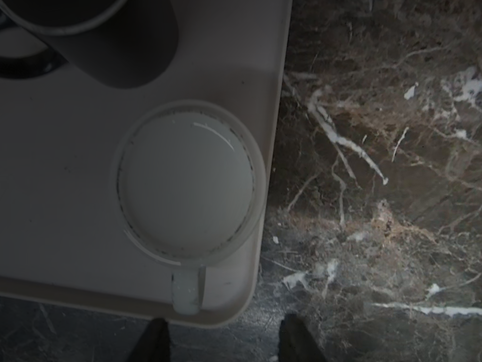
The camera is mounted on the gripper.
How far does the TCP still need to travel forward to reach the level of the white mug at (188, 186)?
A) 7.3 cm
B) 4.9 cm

A)

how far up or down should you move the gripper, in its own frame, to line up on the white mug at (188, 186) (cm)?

0.2 cm up

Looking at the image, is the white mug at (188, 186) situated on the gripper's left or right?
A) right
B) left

B)

